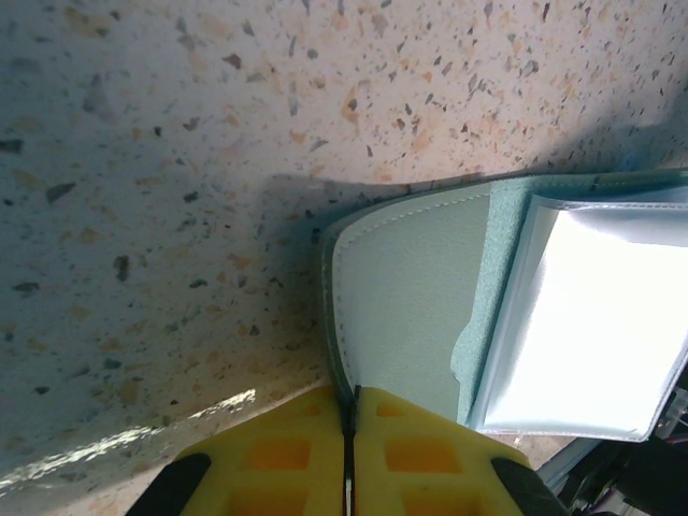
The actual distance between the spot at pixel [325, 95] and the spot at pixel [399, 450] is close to 6 centimeters.
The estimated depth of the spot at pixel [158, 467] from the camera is 9 centimeters.
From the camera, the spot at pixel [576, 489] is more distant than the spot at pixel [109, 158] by 28 centimeters.
